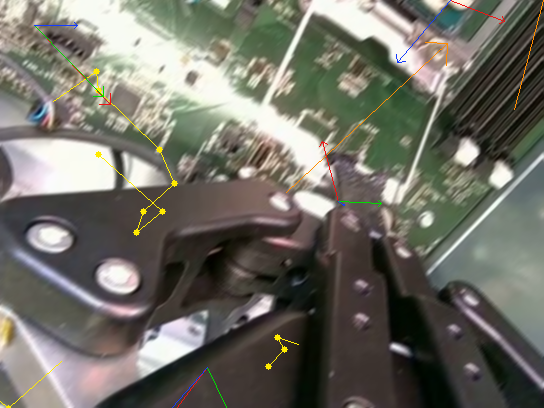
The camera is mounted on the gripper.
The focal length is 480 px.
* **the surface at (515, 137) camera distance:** 8 inches
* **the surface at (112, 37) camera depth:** 8 inches
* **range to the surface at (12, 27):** 8 inches
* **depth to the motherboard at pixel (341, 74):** 8 inches
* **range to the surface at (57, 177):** 9 inches
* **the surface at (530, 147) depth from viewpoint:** 8 inches
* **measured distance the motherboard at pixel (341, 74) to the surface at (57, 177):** 6 inches
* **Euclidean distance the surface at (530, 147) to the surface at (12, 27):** 9 inches
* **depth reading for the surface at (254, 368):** 3 inches
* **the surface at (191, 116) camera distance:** 8 inches
